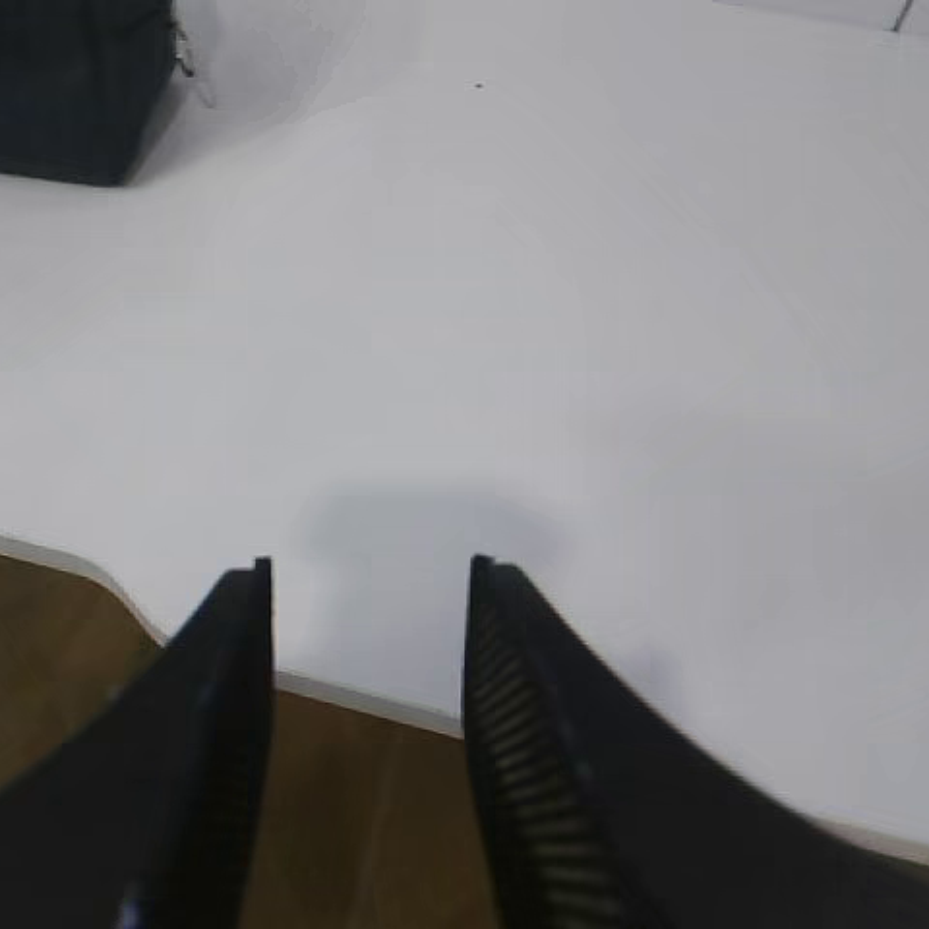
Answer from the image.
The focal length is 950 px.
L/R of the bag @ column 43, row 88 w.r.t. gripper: left
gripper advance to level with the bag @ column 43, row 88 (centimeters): 42
